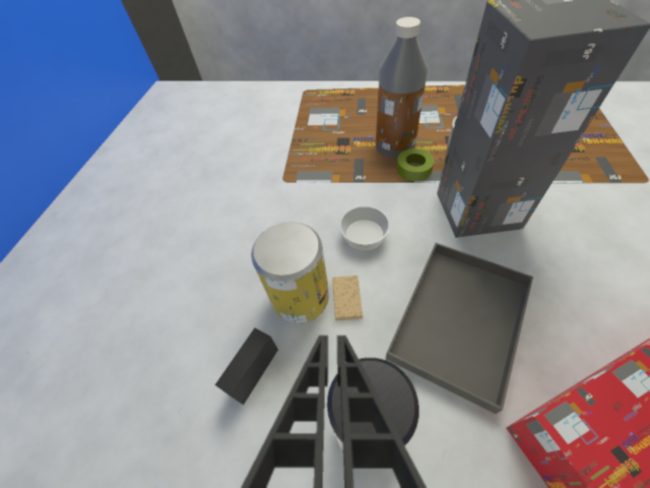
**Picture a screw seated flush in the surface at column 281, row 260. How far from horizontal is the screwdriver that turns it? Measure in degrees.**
90

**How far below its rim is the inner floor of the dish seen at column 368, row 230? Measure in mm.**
22

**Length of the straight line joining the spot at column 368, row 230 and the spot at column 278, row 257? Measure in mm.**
184

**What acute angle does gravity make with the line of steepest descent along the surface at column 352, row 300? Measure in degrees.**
90

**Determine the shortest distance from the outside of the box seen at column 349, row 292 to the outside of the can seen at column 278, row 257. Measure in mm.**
5

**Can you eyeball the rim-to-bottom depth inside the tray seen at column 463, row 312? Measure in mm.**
18

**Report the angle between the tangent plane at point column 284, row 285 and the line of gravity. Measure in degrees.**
1

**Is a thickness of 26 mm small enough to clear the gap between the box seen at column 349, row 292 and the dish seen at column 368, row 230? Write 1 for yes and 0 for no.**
1

